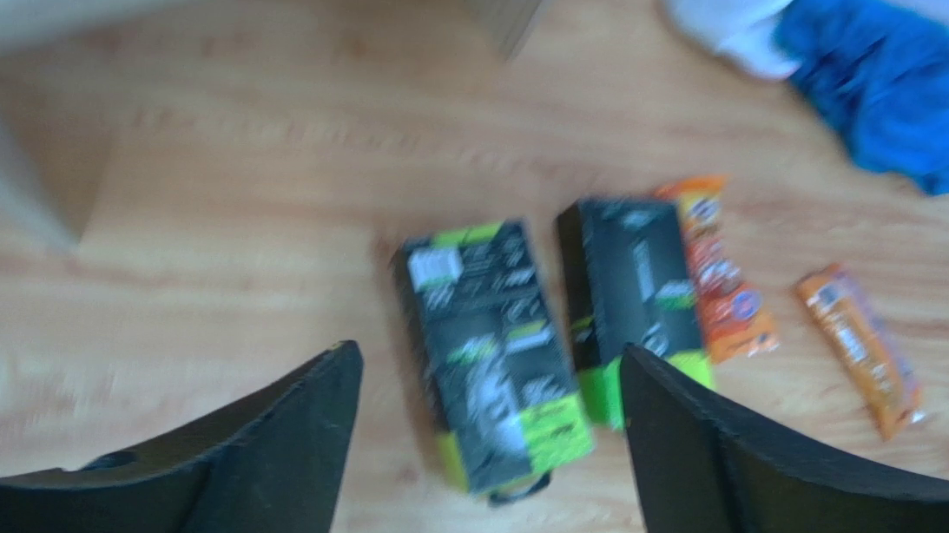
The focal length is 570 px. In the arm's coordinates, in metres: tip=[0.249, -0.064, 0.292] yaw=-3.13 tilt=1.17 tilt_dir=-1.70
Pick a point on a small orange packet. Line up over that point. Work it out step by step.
Small orange packet: pixel (720, 273)
Spot straight below the gripper: (367, 412)
Error right in the image ≈ 0.304 m
Error up in the image ≈ 0.130 m
Image right, in the arm's axes = (cos(yaw), sin(yaw)) = (cos(-3.13), sin(-3.13)) = (-1.000, -0.012)
Image up, in the arm's axes = (-sin(yaw), cos(yaw)) = (0.012, -1.000)
Move = error right × image right + error up × image up = 0.304 × (-1.000, -0.012) + 0.130 × (0.012, -1.000) = (-0.302, -0.134) m
Goal = tip + move = (0.249, -0.064) + (-0.302, -0.134) = (-0.053, -0.198) m
Distance to move = √((-0.302)² + (-0.134)²) = 0.330 m
Lined up before the move (within 0.02 m)? 0.330 ≥ 0.02, so no
